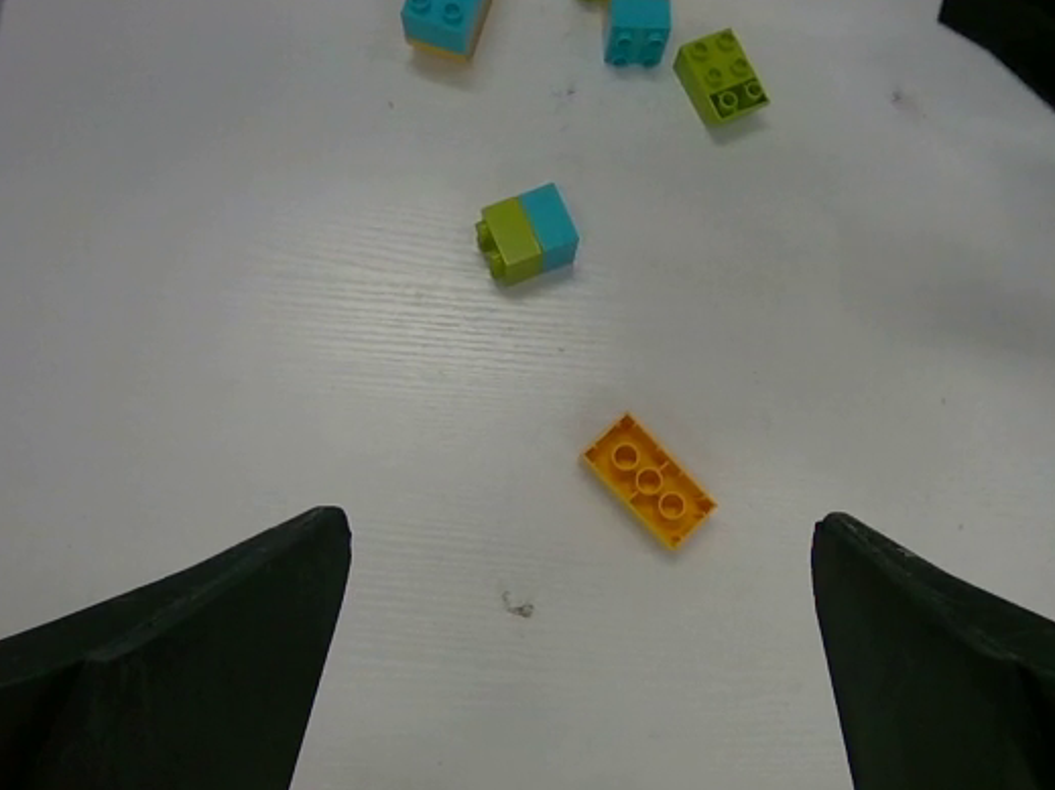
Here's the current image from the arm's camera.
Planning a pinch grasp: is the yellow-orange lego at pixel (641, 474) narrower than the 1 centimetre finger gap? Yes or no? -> No.
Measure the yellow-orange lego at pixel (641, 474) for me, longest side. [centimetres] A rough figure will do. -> 6 centimetres end to end.
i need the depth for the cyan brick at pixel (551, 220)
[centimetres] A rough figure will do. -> Around 38 centimetres.
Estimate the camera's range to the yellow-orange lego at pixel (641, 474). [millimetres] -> Around 383 millimetres.
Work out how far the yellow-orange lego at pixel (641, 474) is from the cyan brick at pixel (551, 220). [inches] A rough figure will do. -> Somewhere around 5 inches.
